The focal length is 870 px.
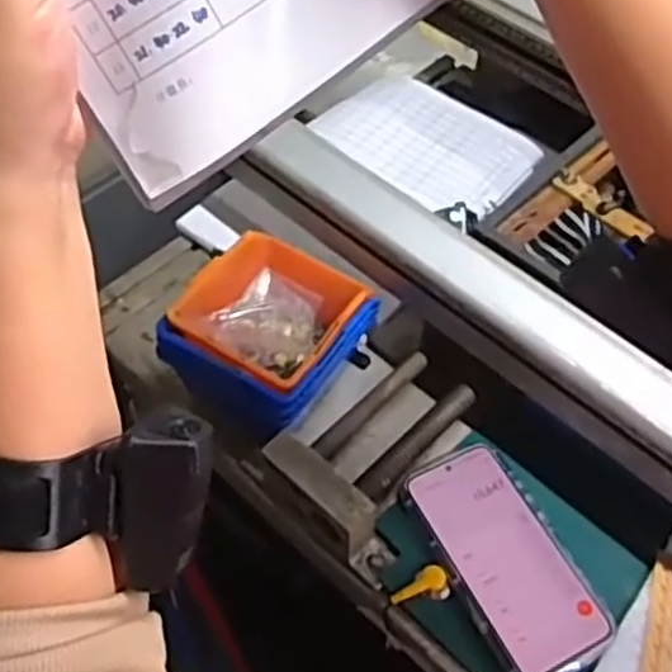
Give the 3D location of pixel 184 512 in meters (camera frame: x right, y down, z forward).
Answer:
(-0.058, 0.068, 0.334)

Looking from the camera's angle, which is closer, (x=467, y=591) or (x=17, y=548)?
(x=17, y=548)

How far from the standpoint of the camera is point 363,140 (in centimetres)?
85.2

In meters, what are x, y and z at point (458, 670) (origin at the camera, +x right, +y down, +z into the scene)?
(0.081, 0.222, 0.573)

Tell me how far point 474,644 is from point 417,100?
54.5cm

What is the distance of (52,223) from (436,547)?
397mm

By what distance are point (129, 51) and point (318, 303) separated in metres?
0.41

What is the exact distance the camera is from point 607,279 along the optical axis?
0.34m

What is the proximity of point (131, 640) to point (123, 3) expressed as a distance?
0.24m

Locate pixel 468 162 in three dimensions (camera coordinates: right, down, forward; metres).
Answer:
(0.128, -0.166, 0.836)

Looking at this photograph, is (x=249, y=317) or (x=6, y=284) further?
(x=249, y=317)

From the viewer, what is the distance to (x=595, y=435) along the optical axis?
58.1 centimetres

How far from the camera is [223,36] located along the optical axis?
0.29 meters

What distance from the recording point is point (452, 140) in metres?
0.86

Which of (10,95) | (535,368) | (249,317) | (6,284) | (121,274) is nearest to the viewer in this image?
(10,95)

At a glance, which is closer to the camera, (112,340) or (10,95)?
(10,95)

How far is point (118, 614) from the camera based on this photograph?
0.34 metres

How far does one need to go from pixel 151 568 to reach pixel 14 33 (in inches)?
8.05

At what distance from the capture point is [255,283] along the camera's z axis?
0.70m

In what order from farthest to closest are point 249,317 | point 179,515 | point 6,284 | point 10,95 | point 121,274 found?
1. point 121,274
2. point 249,317
3. point 179,515
4. point 6,284
5. point 10,95

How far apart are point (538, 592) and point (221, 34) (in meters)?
0.44

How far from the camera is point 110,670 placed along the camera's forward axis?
0.33m

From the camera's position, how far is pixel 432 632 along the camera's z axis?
1.914 ft
